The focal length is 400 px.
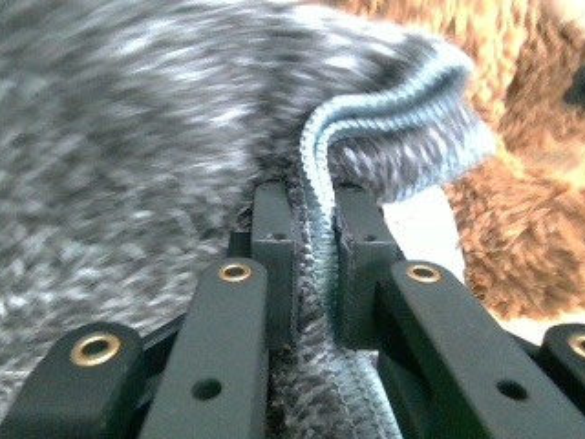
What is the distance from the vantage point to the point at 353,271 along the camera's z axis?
8.1 cm

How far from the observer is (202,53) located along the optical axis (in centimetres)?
9.5

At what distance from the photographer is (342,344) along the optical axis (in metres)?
0.087

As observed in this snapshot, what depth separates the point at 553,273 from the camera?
131 mm

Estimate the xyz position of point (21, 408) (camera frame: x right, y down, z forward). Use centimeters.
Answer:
(-3.3, 2.3, 4.7)

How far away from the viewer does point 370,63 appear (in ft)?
0.332

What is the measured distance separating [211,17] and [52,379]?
82 millimetres

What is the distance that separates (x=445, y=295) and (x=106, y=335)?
2.17 inches

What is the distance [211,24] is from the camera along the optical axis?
9.4 cm

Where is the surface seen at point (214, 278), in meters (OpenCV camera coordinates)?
(-0.014, 0.011, 0.071)

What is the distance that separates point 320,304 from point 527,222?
0.087m

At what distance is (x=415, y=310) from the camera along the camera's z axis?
6.4cm

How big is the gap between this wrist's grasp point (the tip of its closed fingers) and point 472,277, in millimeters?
70

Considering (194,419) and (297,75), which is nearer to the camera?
(194,419)

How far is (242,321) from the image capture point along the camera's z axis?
0.200 ft

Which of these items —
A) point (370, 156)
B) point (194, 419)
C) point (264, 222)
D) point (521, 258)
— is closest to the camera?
point (194, 419)

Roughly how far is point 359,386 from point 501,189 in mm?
97

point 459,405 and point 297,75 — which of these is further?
point 297,75

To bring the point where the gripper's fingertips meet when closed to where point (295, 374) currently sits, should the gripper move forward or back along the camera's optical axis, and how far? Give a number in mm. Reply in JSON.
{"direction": "back", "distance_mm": 24}

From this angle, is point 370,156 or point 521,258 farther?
point 521,258

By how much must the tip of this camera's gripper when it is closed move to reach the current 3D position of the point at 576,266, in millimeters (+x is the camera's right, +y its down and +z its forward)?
(82, 8, 13)

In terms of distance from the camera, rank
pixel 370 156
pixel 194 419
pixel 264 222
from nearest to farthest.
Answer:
pixel 194 419, pixel 264 222, pixel 370 156

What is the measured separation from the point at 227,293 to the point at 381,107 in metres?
0.063

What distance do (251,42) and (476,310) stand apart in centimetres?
7.7

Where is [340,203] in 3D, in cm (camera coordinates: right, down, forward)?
(1.2, -0.4, 9.6)

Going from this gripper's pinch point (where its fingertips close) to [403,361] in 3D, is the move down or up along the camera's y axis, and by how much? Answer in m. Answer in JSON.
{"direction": "down", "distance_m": 0.019}

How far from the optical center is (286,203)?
95mm
